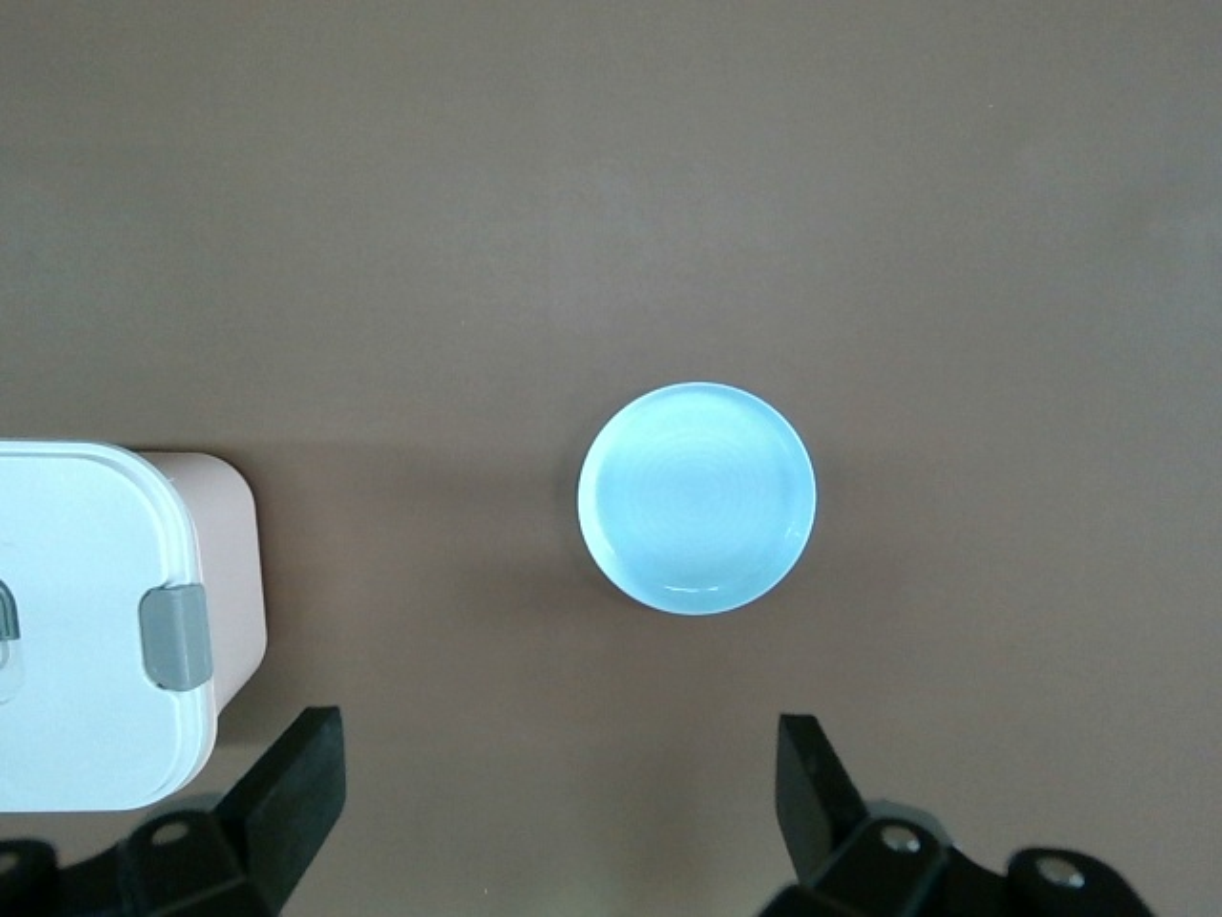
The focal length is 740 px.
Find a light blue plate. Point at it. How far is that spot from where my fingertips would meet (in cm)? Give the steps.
Where the fingertips would meet: pixel (567, 730), depth ≈ 16.4 cm
Light blue plate: pixel (697, 476), depth ≈ 58.7 cm
Ahead = object depth - fingertip depth = 58.7 - 16.4 = 42.3 cm
Right of the fingertips ≈ 7.6 cm
Down from the fingertips ≈ -4.8 cm
Distance = sqrt(ahead^2 + right^2 + down^2) = sqrt(42.3^2 + 7.6^2 + (-4.8)^2) = 43.2 cm
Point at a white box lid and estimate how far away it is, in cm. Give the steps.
Position in the image: (100, 554)
Edges: (107, 446), (107, 809)
Size in the image = 809 - 446 = 363 px
Real size ≈ 23.3 cm
Depth = focal length * real size / size in the image = 740 * 23.3 / 363 = 47.5 cm
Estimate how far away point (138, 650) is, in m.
0.45
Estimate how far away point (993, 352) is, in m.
0.57
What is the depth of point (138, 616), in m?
0.45
